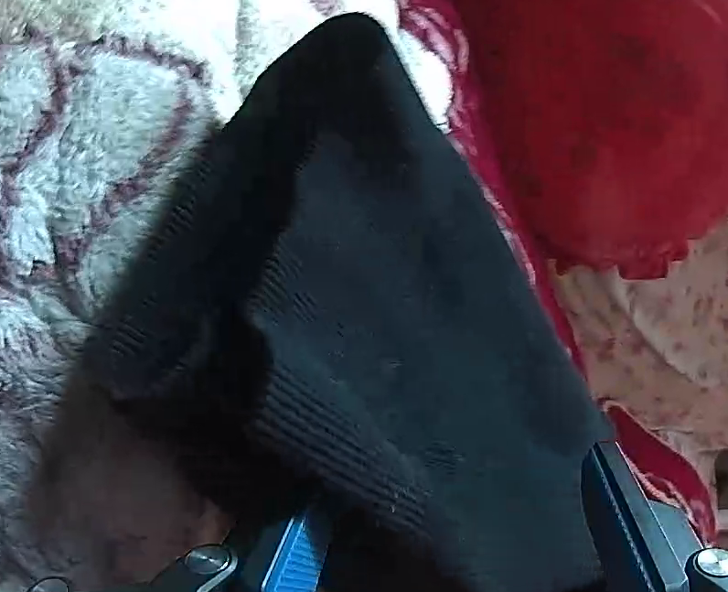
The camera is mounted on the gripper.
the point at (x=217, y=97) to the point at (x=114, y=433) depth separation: 3.4 centimeters
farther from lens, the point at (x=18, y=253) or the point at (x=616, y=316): the point at (x=616, y=316)
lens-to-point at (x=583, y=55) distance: 36.9 centimeters
